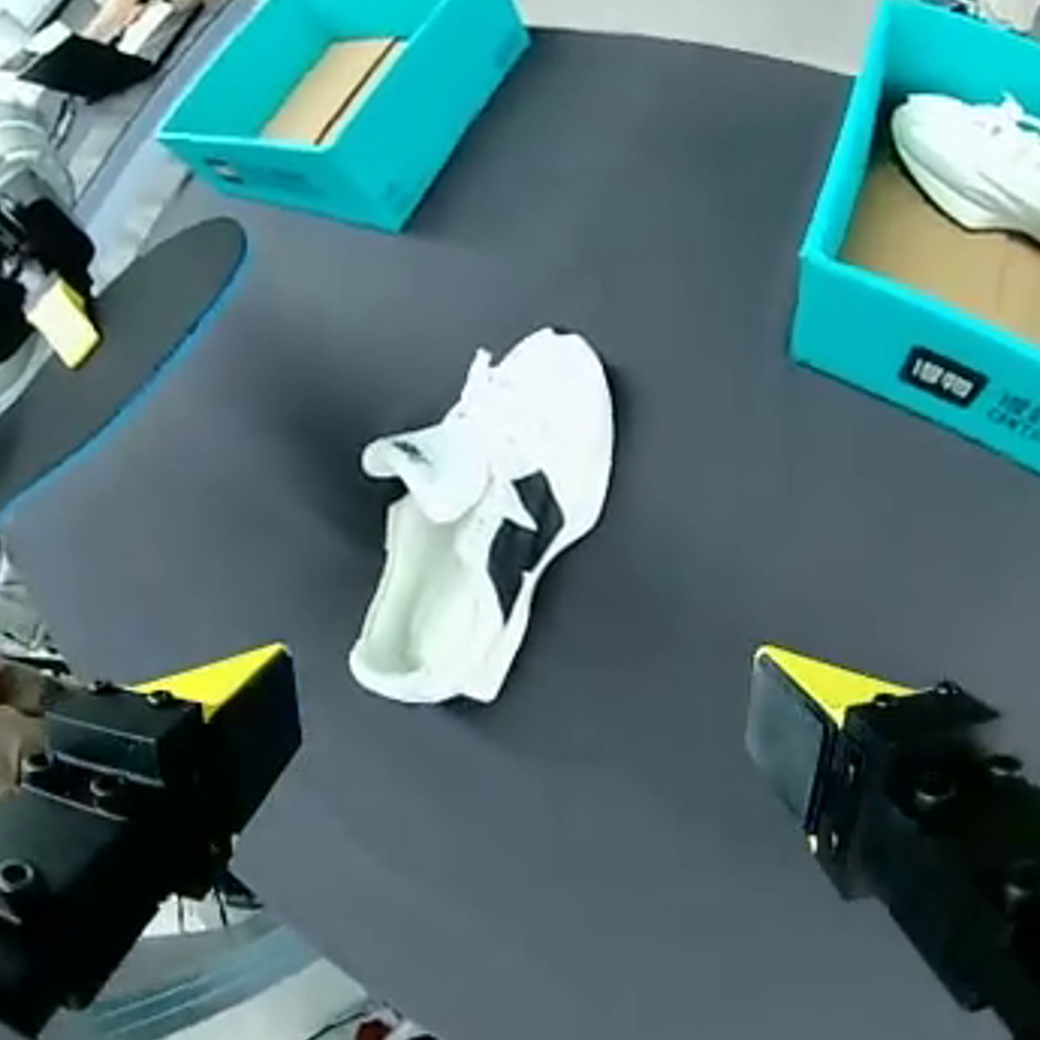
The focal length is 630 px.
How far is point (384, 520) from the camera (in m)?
0.526
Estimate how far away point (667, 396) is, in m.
0.476
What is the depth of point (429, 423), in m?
0.539
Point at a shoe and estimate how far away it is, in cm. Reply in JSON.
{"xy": [510, 477], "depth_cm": 40.9}
